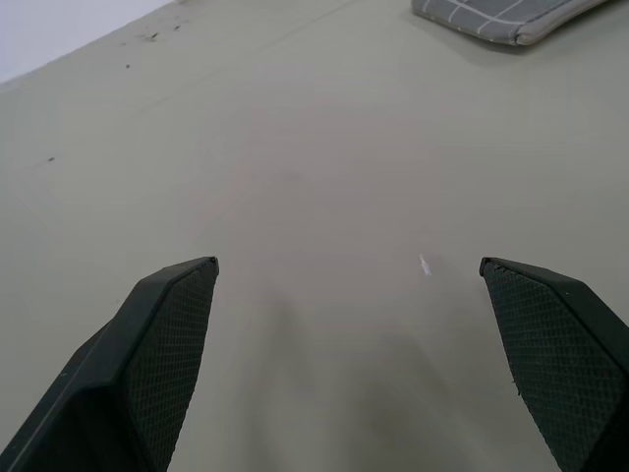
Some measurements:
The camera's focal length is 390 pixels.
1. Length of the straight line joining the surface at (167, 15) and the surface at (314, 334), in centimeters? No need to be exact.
Somewhere around 57 cm.
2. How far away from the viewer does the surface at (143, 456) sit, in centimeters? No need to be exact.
It's about 6 cm away.
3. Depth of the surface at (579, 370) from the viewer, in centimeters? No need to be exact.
Its depth is about 6 cm.
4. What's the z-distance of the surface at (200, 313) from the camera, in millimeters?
About 89 mm from the camera.
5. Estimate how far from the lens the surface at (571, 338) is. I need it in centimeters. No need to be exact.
Looks like 7 cm.
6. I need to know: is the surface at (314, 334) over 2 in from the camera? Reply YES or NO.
YES
